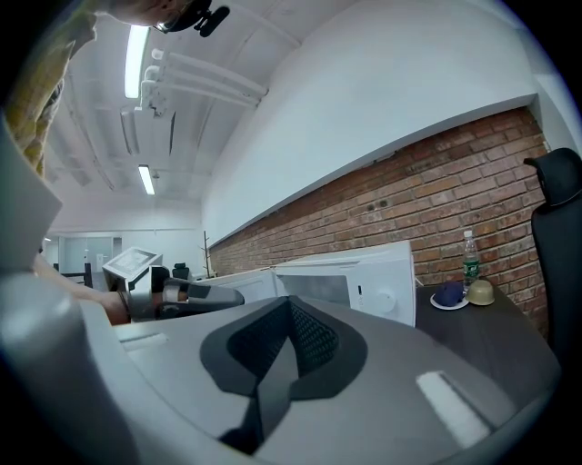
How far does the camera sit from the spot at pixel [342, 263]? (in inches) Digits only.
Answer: 11.9
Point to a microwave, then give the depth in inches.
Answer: [364, 278], 9.2 in
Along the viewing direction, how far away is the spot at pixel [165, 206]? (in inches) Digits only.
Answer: 128.1
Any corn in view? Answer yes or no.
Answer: no
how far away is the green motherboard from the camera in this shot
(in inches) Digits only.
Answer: no green motherboard in this image
